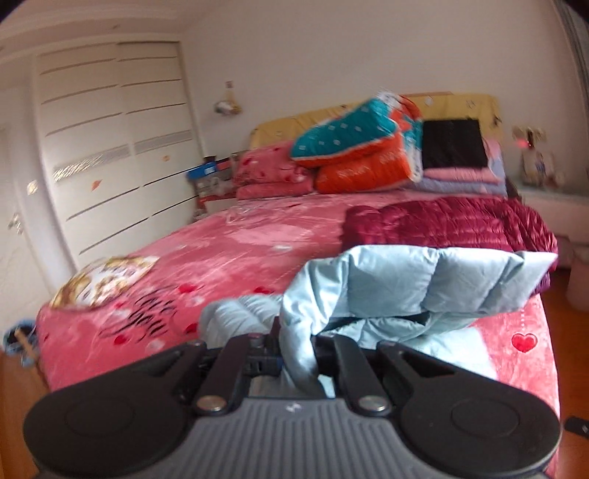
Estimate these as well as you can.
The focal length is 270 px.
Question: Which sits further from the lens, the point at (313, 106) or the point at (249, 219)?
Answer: The point at (313, 106) is more distant.

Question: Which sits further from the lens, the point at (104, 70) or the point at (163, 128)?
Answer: The point at (163, 128) is more distant.

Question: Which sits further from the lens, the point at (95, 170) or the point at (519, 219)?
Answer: The point at (95, 170) is more distant.

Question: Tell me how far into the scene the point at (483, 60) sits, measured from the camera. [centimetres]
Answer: 105 centimeters, roughly.

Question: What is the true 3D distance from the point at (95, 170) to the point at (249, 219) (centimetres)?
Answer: Around 154 centimeters.

